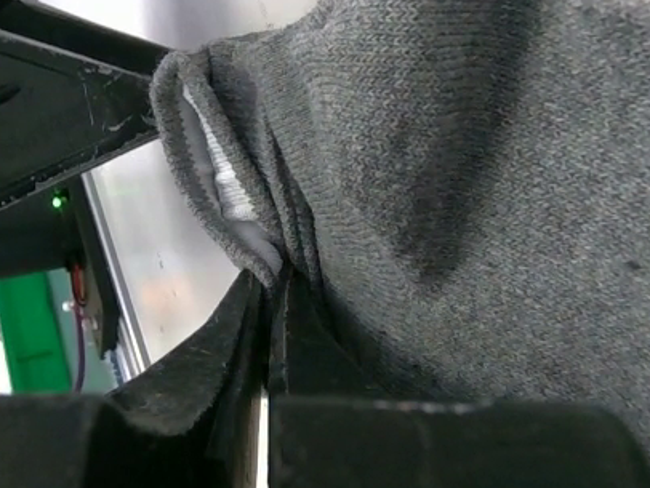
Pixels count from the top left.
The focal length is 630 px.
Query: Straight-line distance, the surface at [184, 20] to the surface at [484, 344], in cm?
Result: About 15.2 cm.
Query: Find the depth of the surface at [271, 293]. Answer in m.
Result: Roughly 0.126 m from the viewpoint.
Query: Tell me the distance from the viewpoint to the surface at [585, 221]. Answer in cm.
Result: It's 8.0 cm away.
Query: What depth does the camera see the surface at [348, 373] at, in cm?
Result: It's about 8.7 cm away.
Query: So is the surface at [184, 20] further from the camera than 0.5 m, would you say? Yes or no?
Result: No.
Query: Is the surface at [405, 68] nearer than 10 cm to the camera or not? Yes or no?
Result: Yes.
